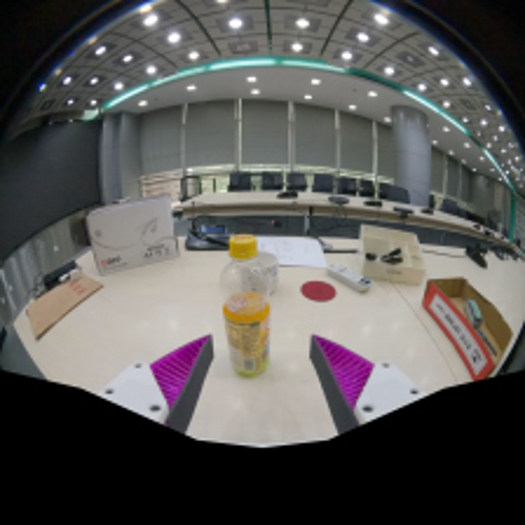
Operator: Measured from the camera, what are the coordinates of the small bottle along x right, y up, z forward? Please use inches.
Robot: -0.7, -0.9, 8.5
